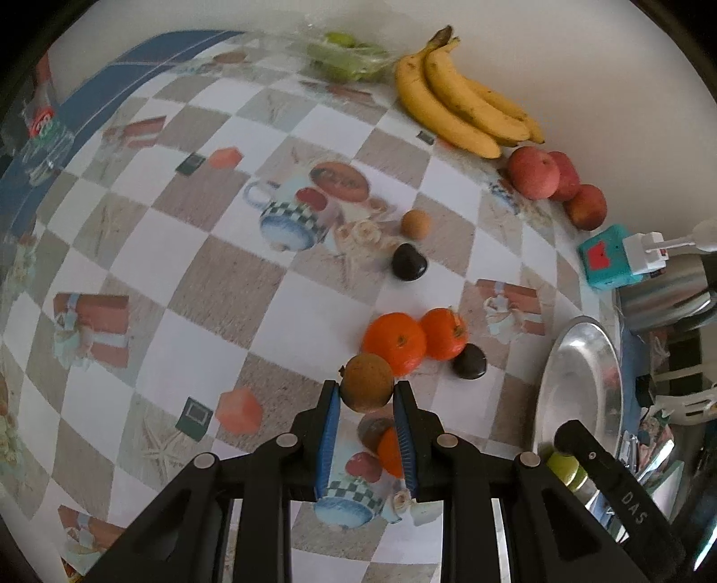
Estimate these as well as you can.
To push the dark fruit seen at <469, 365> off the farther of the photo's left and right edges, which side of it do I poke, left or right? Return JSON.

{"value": "right"}

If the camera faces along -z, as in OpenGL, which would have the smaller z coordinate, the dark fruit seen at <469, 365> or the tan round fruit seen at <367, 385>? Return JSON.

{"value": "the dark fruit"}

